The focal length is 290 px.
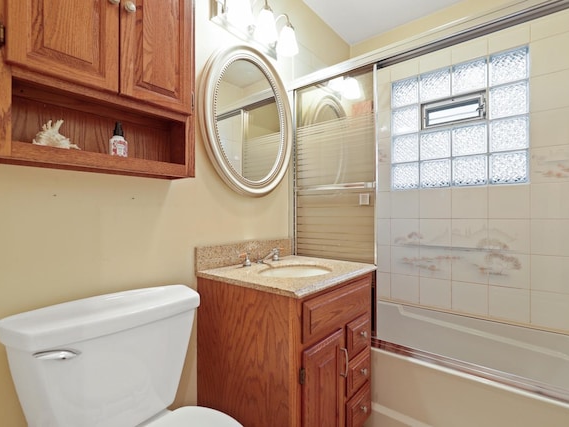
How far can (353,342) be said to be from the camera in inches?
49.9

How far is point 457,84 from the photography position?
6.73 ft

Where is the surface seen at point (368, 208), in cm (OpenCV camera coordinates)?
(49, -3, 165)

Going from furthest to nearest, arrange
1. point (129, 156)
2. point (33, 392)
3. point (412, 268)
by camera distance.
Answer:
point (412, 268) > point (129, 156) > point (33, 392)

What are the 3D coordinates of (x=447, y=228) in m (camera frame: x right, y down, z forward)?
(1.21, 0.11, 2.09)

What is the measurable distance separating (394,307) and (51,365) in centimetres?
209

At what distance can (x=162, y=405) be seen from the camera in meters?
0.97

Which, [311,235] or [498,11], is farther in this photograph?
[311,235]

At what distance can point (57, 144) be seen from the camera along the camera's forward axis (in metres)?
0.85

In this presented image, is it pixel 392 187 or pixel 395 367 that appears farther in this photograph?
pixel 392 187

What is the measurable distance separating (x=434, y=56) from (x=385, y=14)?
48 cm

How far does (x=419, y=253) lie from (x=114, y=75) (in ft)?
7.19

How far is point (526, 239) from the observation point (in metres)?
1.81

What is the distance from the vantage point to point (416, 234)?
2.23 meters

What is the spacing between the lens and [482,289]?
1.95 metres

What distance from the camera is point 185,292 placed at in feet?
3.37

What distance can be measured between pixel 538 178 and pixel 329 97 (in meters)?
1.42

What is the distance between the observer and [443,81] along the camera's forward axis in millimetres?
2114

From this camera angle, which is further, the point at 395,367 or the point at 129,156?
the point at 395,367

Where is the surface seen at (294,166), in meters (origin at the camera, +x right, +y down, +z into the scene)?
(0.07, -0.31, 1.88)

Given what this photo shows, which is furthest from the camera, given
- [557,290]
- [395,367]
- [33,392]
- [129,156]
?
[557,290]

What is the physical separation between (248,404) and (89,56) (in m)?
1.27

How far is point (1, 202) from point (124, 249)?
0.36 m
